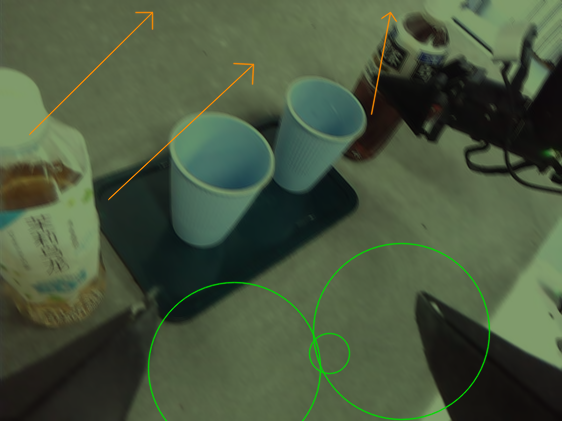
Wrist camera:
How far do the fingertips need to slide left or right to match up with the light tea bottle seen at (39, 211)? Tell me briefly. It comes to 12 cm to the left.
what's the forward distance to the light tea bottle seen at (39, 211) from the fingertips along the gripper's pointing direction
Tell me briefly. About 8 cm.
